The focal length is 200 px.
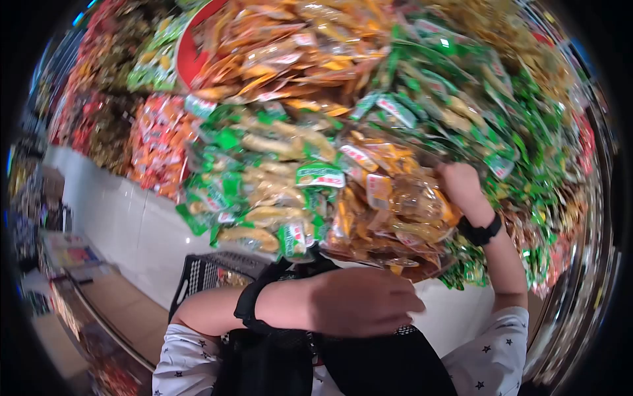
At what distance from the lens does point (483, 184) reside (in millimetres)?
350

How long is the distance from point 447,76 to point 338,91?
21.2 centimetres

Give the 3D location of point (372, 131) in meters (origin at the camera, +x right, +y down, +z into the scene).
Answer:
(0.107, -0.132, 0.370)

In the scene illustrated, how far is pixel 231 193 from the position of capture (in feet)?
1.020

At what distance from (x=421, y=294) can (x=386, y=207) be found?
4.611 ft

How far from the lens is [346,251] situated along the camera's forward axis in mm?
366

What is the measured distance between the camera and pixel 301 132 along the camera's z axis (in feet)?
1.065

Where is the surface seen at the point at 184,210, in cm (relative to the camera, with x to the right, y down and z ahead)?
(-23.4, 1.9, 30.5)

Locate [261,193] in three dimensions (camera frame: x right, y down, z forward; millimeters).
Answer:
(-92, -10, 326)

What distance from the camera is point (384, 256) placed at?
415 mm

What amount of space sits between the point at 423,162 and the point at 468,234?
7.38 inches

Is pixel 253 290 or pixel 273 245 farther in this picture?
pixel 273 245

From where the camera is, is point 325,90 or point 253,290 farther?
point 325,90

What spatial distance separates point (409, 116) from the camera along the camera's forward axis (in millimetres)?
295

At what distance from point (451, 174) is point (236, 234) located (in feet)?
1.292

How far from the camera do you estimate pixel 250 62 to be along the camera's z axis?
26.0cm

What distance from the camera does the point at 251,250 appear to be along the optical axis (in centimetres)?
33.9

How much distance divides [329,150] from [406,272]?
0.301 meters

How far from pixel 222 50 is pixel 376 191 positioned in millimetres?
406

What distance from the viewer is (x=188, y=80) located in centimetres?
26.5
